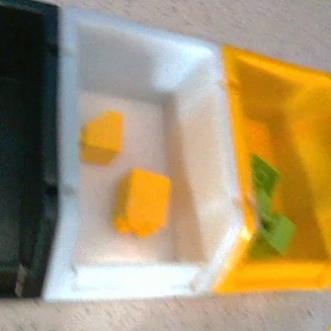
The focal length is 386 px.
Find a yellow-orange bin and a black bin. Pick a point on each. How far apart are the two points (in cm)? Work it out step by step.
Yellow-orange bin: pixel (313, 191), depth ~ 33.7 cm
Black bin: pixel (41, 160), depth ~ 21.5 cm
Offset across the image ~ 21.3 cm
Depth offset = 33.7 - 21.5 = 12.2 cm
Total distance = sqrt(offset across the image**2 + depth offset**2) = sqrt(21.3**2 + 12.2**2) = 24.5 cm
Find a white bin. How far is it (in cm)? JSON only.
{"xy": [200, 171], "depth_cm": 28.5}
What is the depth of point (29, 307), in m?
0.262
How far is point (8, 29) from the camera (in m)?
0.246
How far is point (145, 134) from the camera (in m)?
0.332
